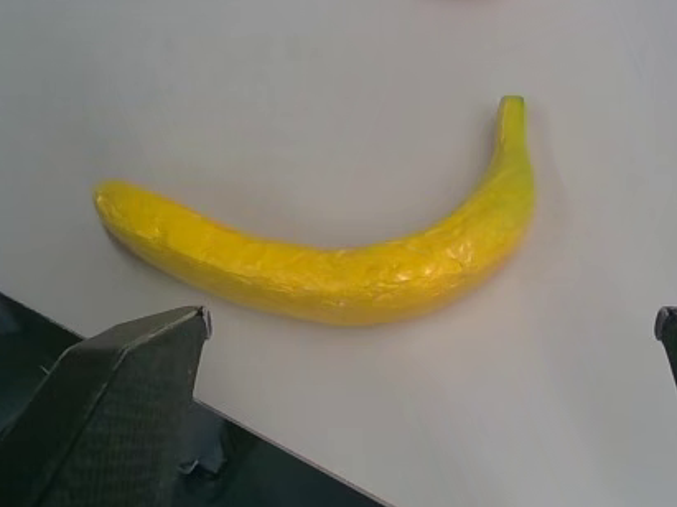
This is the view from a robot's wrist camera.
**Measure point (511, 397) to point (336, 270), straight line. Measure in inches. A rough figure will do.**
3 inches

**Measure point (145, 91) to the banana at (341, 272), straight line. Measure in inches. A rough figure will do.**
5 inches

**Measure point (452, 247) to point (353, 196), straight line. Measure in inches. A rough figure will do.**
2 inches

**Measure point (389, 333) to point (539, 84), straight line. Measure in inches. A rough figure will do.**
5 inches

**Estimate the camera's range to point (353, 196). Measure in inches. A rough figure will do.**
10 inches

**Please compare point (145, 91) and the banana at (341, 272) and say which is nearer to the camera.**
the banana at (341, 272)

